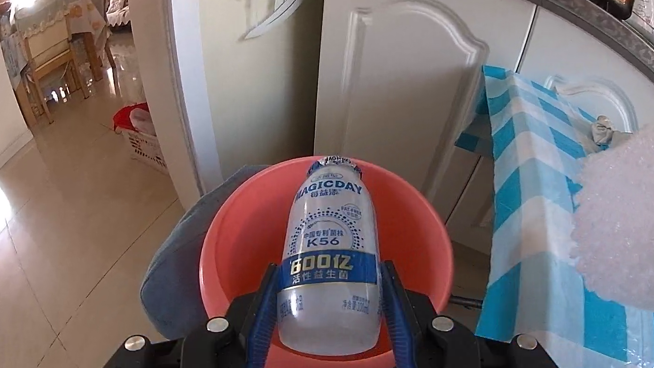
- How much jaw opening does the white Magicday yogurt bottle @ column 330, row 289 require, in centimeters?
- 4 cm
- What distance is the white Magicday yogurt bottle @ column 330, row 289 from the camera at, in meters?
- 0.09 m
